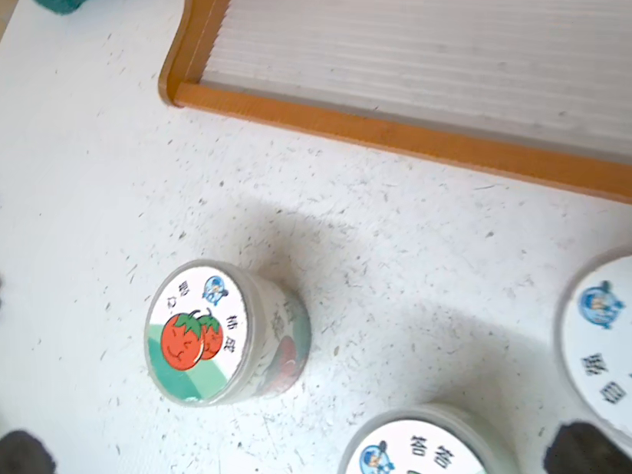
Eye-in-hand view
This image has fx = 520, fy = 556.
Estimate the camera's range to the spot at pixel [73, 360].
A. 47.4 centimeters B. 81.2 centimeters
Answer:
A
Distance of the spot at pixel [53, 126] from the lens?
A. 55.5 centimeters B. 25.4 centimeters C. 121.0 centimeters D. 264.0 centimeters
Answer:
A
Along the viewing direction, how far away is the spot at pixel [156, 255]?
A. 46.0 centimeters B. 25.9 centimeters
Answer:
A
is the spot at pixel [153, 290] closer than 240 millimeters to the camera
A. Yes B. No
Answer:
B
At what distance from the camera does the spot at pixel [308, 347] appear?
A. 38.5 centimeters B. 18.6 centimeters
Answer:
A
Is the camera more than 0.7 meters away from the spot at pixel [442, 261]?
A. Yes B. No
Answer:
B
